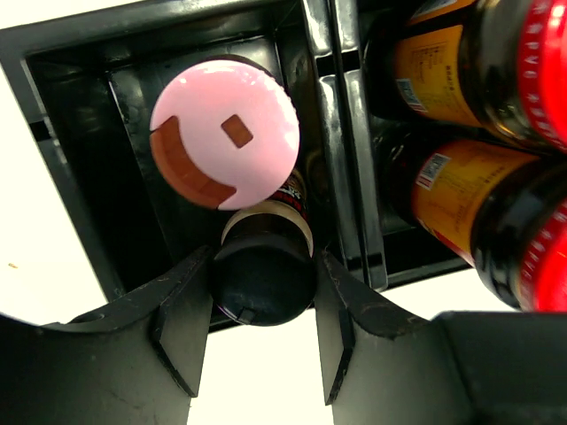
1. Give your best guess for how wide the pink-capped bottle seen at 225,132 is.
Around 4.5 centimetres across.
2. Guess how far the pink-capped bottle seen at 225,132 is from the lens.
About 10.6 centimetres.
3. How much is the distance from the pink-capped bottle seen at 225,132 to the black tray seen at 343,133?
~5.8 centimetres
